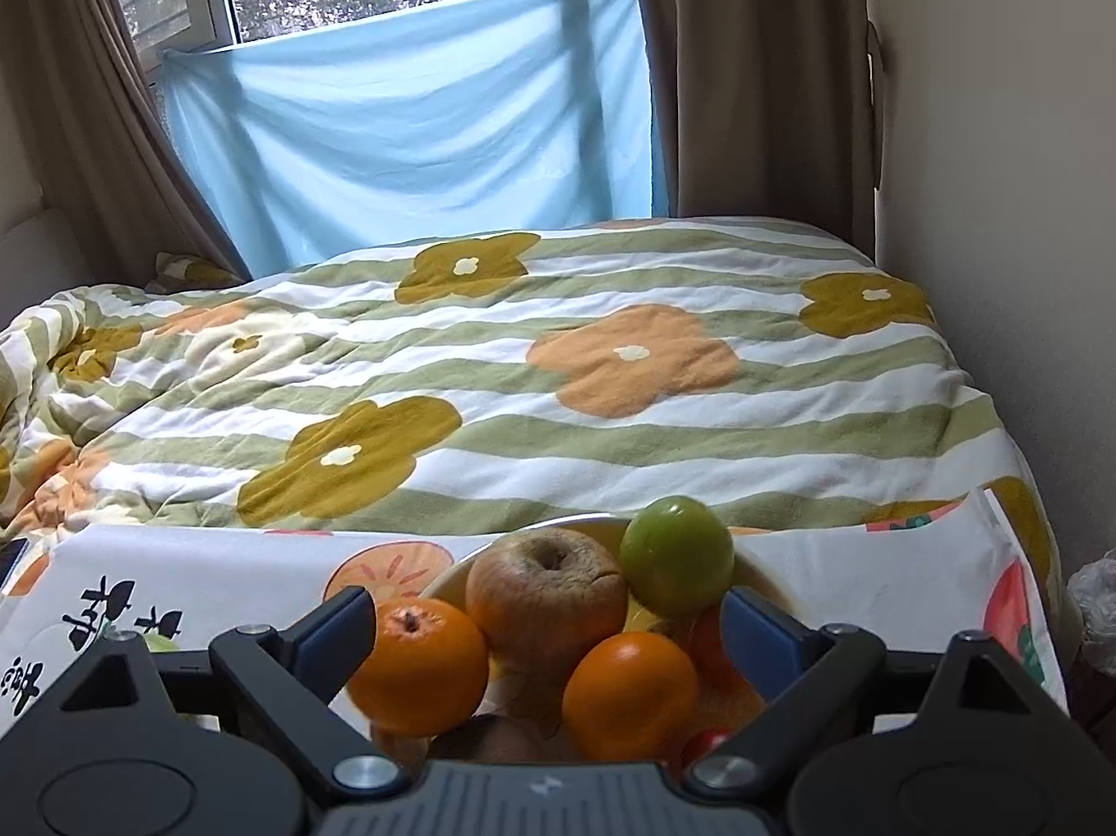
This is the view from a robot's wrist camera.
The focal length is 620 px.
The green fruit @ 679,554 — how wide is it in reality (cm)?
approx. 4.9 centimeters
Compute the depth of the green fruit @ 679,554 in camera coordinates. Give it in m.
approx. 0.257 meters
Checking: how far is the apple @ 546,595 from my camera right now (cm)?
approx. 24.3 centimeters
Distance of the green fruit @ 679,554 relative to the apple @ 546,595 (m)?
approx. 0.061 meters
